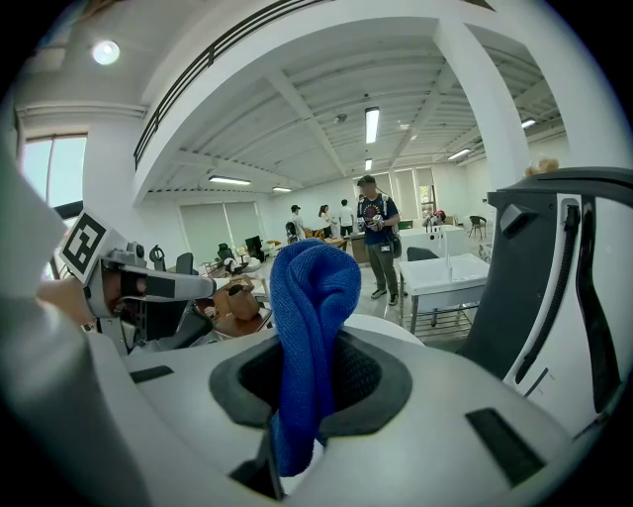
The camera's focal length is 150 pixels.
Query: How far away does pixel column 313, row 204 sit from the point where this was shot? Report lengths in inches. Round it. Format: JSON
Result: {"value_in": 207}
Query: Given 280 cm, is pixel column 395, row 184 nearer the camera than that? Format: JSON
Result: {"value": false}
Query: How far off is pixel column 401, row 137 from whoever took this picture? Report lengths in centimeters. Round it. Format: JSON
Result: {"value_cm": 279}
